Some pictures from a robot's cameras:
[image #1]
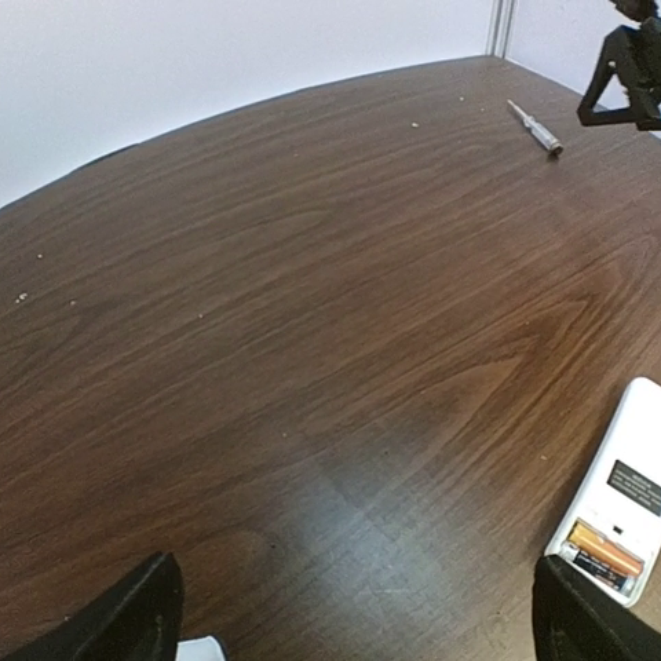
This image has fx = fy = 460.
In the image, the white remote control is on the right.
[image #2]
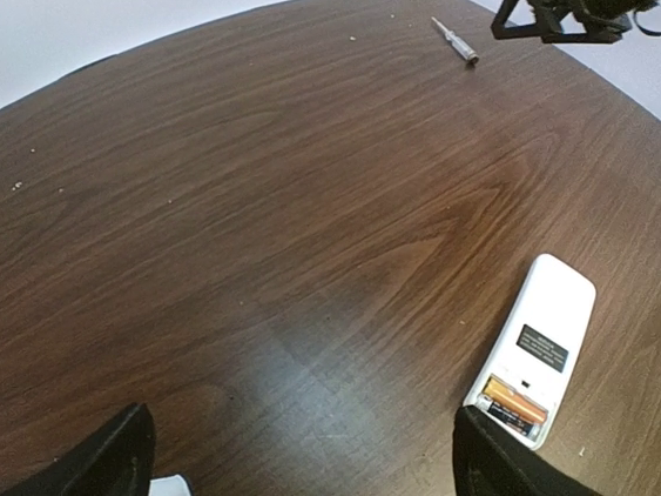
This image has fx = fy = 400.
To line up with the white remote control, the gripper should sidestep right.
